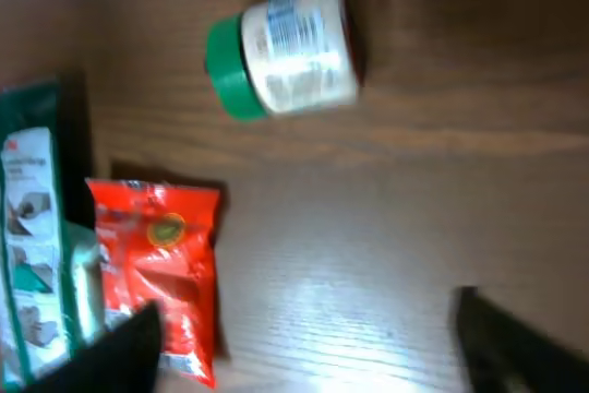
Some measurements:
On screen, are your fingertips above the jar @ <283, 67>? No.
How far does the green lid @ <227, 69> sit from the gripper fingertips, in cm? 15.4 centimeters.
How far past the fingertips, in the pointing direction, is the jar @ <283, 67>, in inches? 5.1 inches.
